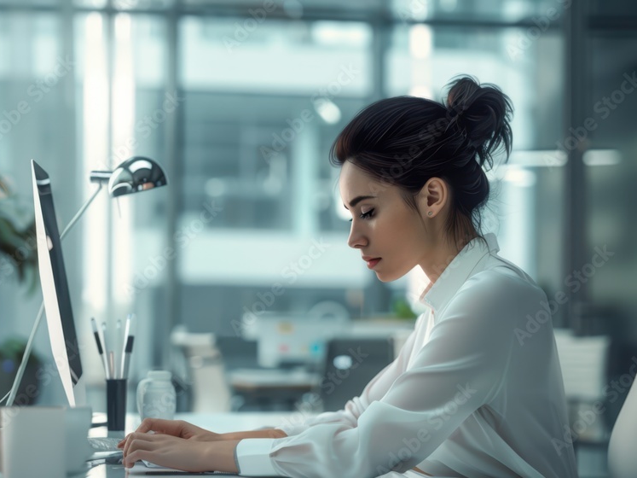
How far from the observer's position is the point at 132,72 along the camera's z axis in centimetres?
576

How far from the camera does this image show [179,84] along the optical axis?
582cm

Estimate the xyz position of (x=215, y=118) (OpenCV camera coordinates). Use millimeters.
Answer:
(-755, -885, 5909)

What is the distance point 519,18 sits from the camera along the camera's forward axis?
19.2ft

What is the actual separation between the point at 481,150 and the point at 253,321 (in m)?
4.53

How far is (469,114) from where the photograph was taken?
1388mm

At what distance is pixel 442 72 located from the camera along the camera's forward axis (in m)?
5.95

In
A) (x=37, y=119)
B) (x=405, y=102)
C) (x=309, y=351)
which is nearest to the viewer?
(x=405, y=102)

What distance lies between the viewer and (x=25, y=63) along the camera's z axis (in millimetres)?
4793

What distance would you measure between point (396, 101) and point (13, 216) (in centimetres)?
309

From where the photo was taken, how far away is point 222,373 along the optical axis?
5.34 m

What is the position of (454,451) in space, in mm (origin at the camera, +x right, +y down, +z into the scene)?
(217, 339, 1269)

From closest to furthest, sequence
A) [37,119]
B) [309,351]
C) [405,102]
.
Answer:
[405,102], [37,119], [309,351]

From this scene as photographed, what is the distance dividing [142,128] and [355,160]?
4.55m

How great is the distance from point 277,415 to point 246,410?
11.9 ft

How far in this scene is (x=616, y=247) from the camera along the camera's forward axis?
5257 mm

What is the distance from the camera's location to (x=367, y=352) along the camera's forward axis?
3.18m

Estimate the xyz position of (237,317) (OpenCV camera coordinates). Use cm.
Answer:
(-59, 57, 584)

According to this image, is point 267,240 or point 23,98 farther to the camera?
point 267,240

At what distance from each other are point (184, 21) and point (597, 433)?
3.99 m

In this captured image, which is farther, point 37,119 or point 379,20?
point 379,20

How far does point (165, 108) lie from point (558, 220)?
9.56ft
